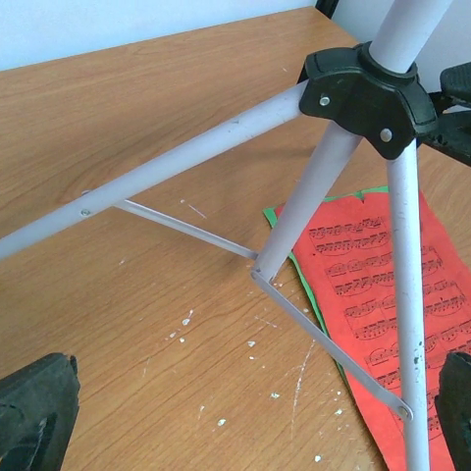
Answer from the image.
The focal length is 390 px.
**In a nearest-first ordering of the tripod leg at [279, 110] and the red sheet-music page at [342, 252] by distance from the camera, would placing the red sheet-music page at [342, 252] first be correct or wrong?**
wrong

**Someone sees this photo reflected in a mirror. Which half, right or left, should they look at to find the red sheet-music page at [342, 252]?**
left

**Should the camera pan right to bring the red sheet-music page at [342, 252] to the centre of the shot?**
yes

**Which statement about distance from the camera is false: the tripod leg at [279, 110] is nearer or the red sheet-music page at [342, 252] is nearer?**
the red sheet-music page is nearer

